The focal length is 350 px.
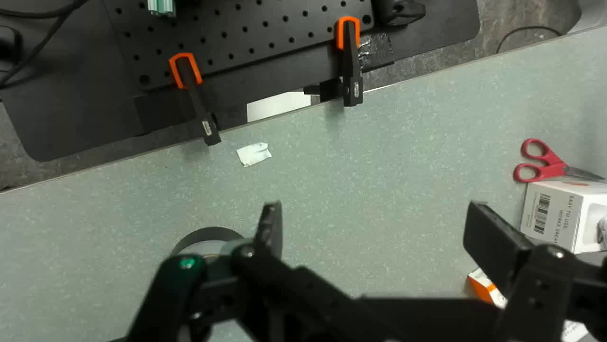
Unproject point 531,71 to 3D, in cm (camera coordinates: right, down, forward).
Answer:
(33.2, -14.8, 51.0)

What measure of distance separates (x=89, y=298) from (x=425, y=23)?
0.57 m

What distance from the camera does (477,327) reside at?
0.09 m

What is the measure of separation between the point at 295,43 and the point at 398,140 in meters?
0.20

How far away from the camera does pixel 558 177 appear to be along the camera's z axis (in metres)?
0.53

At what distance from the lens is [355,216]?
50.6cm

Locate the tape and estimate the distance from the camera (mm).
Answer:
(207,234), 441 mm

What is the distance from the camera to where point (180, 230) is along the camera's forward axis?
0.46 m

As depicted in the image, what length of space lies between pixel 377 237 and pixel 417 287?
11.2cm

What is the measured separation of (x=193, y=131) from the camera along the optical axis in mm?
489

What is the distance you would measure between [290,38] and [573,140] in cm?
46.8

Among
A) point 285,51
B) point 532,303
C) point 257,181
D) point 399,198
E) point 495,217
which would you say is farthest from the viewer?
point 399,198

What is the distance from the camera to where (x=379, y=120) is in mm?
483

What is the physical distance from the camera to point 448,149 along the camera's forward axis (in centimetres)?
51.0

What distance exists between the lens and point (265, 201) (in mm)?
477

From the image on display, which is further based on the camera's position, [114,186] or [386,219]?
[386,219]

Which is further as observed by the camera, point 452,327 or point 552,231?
point 552,231

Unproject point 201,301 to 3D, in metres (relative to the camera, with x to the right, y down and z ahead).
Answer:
(-0.032, 0.040, 0.107)
